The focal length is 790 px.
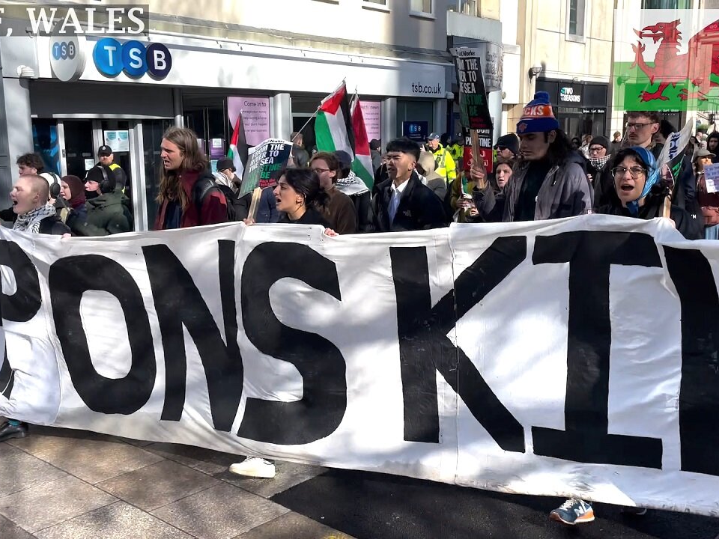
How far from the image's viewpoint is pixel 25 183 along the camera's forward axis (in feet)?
16.6

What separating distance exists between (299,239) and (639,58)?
7.03m

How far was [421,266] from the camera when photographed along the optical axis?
3884 millimetres

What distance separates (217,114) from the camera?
1484 centimetres

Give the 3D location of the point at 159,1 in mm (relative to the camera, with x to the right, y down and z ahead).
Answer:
(-3352, -4495, 13113)

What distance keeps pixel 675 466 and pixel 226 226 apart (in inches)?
97.8

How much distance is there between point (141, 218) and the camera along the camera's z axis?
543 inches

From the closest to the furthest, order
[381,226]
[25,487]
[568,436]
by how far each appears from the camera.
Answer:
1. [568,436]
2. [25,487]
3. [381,226]

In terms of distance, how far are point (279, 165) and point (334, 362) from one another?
3889mm

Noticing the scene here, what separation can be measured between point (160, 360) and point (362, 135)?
15.6ft

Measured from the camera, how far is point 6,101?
1103 cm

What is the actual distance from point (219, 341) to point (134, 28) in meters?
9.86

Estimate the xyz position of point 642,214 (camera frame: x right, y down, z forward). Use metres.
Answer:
(1.47, -0.29, 4.23)

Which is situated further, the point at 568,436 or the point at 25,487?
the point at 25,487

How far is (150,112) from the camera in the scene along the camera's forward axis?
44.5ft

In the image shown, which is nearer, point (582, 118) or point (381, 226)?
point (381, 226)

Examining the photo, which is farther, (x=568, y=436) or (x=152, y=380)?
(x=152, y=380)

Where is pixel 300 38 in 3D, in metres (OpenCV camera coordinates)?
(-1.21, -4.73, 16.19)

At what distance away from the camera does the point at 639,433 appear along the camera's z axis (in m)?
3.49

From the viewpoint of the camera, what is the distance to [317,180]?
191 inches

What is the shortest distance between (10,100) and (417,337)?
9354 millimetres

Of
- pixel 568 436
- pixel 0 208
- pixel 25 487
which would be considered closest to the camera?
pixel 568 436

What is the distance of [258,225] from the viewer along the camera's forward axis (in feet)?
14.0
